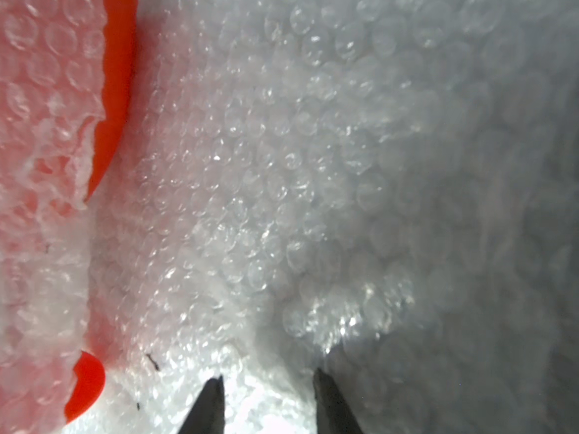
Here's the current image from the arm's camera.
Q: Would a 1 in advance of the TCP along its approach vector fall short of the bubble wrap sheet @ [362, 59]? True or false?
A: True.
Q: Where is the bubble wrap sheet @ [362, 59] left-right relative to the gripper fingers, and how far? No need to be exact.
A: Right 1 in.
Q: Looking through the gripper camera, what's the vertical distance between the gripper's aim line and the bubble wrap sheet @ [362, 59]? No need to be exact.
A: Up 3 in.
